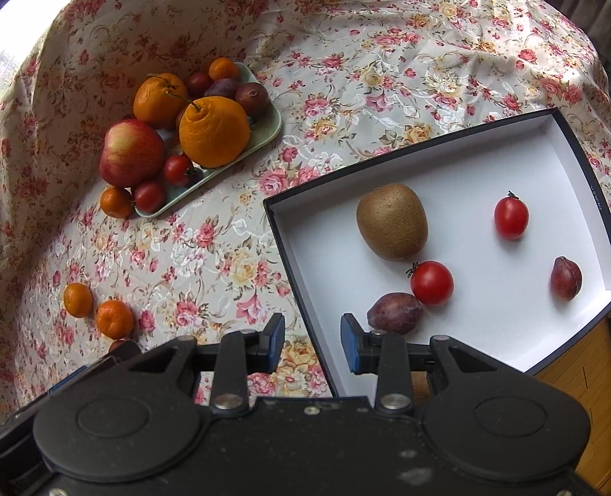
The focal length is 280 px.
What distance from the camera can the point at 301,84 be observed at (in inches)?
11.08

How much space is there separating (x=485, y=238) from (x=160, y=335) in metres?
0.327

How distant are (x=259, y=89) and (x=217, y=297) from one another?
0.205 m

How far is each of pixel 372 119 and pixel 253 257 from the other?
17.7 cm

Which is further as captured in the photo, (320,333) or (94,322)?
(94,322)

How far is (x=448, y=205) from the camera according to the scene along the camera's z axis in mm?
232

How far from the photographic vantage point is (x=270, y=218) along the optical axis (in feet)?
0.704

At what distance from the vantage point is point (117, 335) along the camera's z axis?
9.19 inches

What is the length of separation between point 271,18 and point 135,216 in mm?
289

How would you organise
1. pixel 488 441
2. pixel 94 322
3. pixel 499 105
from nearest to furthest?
pixel 488 441, pixel 499 105, pixel 94 322

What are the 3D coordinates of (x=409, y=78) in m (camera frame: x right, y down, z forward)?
(0.106, -0.190, 0.262)

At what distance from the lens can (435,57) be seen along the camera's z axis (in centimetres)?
25.2

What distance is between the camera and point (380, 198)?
20.0 centimetres

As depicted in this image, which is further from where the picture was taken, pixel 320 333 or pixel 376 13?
pixel 376 13

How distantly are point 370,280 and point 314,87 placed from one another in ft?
0.706

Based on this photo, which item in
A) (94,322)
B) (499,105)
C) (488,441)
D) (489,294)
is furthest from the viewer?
(94,322)

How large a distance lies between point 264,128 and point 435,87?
0.193m

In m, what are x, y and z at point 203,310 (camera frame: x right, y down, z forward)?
(-0.103, 0.056, 0.248)

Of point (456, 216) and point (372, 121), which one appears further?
point (372, 121)

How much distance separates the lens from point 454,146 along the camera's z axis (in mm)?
223

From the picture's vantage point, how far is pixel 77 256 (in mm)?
285

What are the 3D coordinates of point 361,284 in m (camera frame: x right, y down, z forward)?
(0.040, 0.028, 0.233)

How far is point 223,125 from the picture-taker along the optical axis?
0.726 feet
